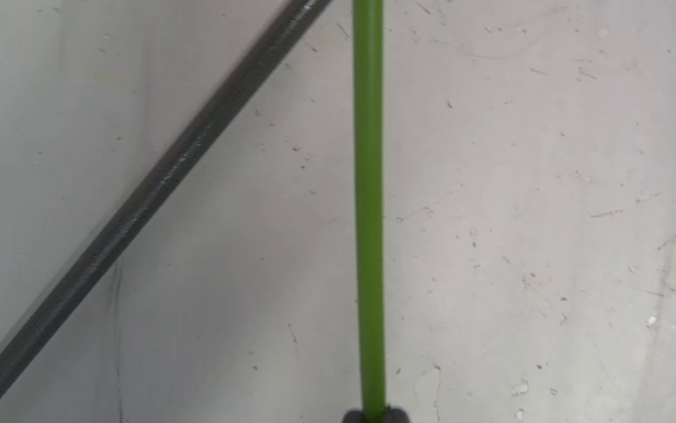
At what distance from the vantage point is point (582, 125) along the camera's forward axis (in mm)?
189

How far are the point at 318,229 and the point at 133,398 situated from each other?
0.120 meters

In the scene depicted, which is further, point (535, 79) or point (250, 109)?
point (250, 109)

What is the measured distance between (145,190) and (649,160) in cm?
21.6

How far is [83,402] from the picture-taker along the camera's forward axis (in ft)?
0.850

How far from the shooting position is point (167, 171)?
0.741 ft

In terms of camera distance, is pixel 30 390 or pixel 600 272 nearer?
pixel 600 272

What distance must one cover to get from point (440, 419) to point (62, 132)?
0.223 meters

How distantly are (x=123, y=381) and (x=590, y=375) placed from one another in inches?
8.38

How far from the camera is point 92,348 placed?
25.6cm

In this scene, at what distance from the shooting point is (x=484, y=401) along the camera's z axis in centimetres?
20.6

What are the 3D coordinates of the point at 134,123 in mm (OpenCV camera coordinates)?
(-98, -41, 245)

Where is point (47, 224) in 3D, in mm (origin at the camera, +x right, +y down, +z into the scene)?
(-145, 5, 260)

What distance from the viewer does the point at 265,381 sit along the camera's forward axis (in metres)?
0.232

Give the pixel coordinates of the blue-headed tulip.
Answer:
(367, 37)

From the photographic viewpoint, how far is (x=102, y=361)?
0.837ft

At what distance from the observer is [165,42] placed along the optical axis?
238mm
